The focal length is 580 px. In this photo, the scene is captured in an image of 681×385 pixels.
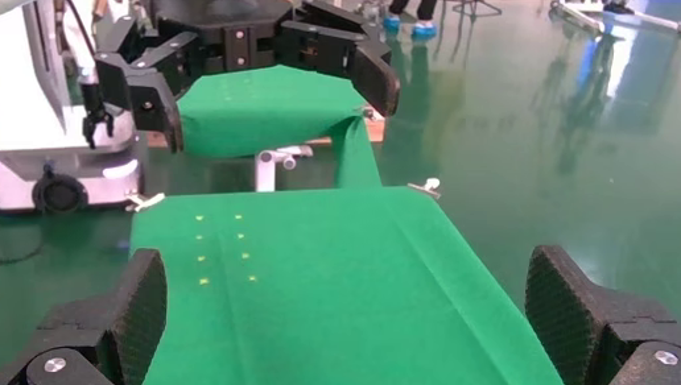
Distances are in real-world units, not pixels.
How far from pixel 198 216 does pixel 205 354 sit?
0.316 metres

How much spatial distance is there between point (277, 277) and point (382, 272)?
0.488ft

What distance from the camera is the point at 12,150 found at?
155.7 cm

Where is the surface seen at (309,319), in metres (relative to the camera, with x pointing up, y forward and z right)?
(-0.165, 0.734, -0.041)

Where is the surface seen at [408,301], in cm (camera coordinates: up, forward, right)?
(-14.7, 77.1, 9.0)

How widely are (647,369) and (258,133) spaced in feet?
4.252

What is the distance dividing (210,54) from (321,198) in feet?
2.293

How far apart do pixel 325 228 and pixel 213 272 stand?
7.73 inches

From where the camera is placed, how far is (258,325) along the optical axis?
722 mm

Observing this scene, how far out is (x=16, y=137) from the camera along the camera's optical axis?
1.556 metres

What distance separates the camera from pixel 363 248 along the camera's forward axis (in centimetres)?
87.4

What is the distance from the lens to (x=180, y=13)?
0.299m

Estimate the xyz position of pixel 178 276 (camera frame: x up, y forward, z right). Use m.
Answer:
(-0.120, 0.804, -0.231)

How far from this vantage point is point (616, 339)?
0.365 ft

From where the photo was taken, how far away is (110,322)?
0.110 metres

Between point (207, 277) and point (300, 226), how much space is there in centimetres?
18.6

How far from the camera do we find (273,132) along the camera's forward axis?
1363mm

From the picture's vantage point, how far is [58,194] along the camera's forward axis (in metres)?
1.639
